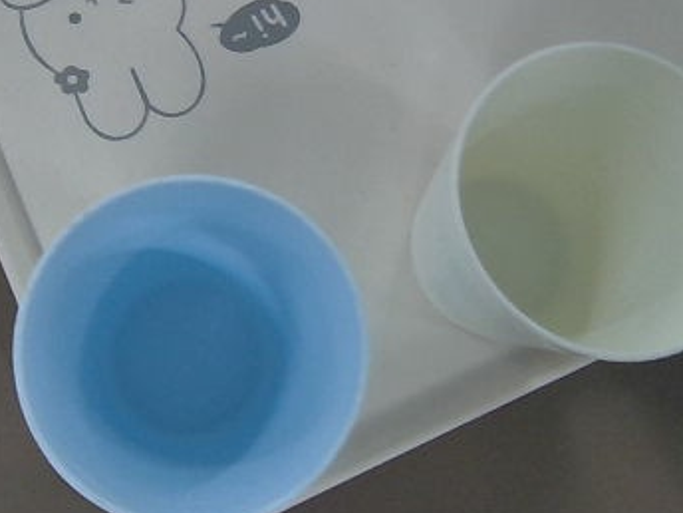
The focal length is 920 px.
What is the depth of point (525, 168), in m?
0.291
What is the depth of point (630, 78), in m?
0.234
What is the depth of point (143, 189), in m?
0.219
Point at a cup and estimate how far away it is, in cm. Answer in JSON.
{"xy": [191, 335], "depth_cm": 28.0}
